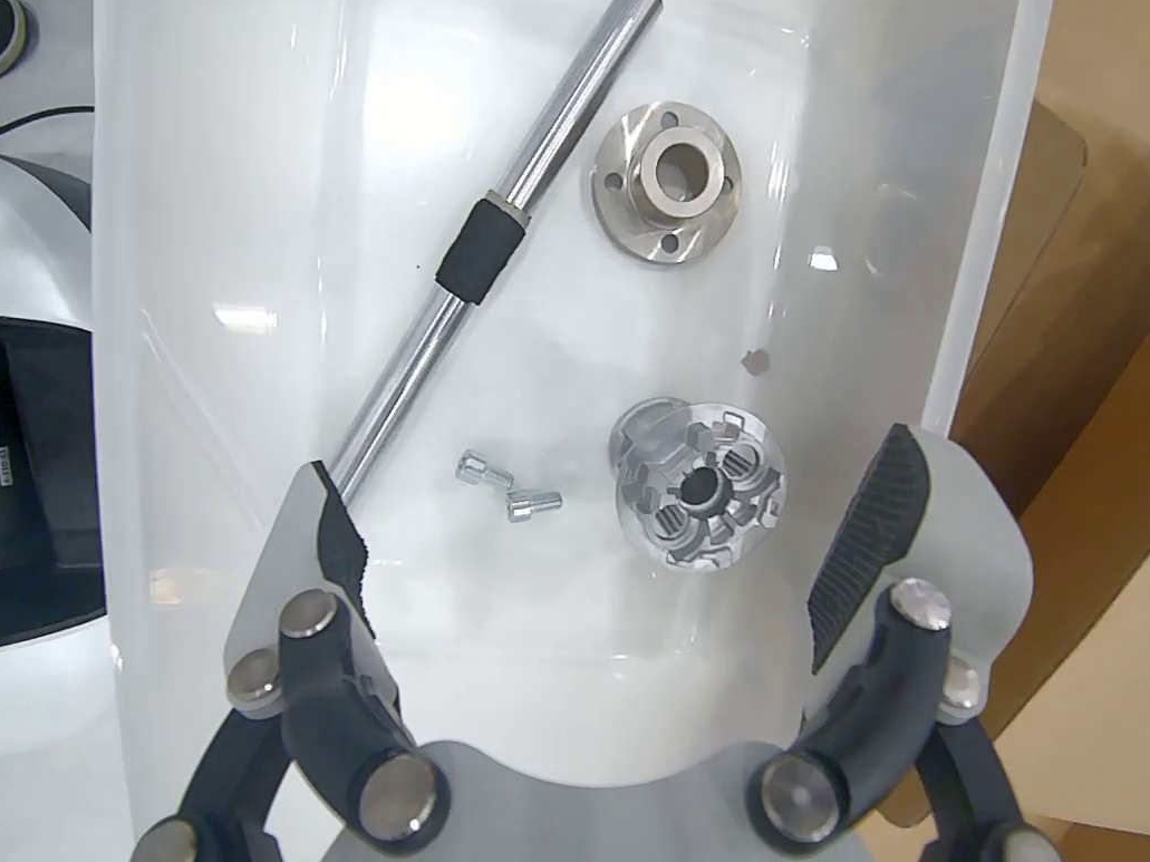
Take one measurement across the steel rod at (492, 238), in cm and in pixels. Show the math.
Actual size ≈ 1.9 cm
Opposite edges: (465, 222), (513, 250)
Apparent size = √((513 − 465)² + (250 − 222)²) = 56 px
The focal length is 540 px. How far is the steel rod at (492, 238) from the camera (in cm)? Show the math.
Distance from the camera = focal length × actual size / apparent size = 540 × 1.9 / 56 = 18.3 cm
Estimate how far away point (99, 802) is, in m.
0.70
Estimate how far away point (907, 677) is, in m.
0.07
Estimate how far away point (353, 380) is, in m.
0.21
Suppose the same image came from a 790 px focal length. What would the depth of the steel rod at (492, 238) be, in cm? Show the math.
Distance from the camera = focal length × actual size / apparent size = 790 × 1.9 / 56 = 26.8 cm
